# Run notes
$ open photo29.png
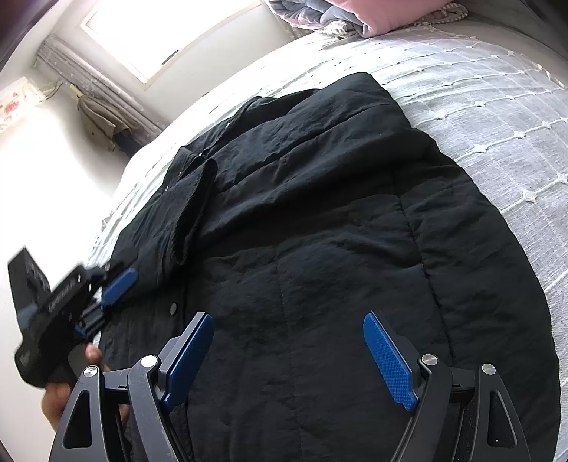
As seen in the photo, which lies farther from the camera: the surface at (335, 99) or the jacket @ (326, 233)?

The surface at (335, 99).

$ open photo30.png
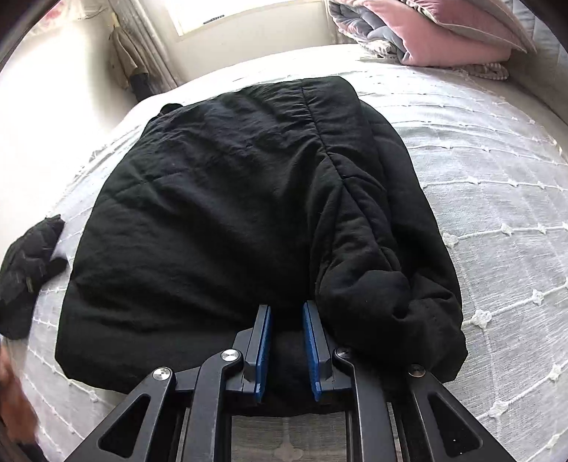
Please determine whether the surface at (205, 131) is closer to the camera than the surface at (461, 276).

no

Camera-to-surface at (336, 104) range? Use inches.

Estimated at 5.7in.

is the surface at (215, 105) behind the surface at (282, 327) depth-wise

yes

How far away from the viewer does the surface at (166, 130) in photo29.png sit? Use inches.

That's 44.5in.

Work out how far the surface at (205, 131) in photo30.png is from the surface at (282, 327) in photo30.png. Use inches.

I get 6.5in.

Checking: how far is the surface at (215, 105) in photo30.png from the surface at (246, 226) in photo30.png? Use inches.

Around 5.8in.

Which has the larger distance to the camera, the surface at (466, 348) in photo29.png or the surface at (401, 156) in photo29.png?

The farther one is the surface at (401, 156) in photo29.png.

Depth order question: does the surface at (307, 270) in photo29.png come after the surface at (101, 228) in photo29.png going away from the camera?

no

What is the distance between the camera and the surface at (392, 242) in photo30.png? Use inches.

Its depth is about 3.6in.

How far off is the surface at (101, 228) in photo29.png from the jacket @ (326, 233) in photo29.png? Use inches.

Estimated: 43.9in.

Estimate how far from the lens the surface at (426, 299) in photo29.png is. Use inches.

That's 4.3in.

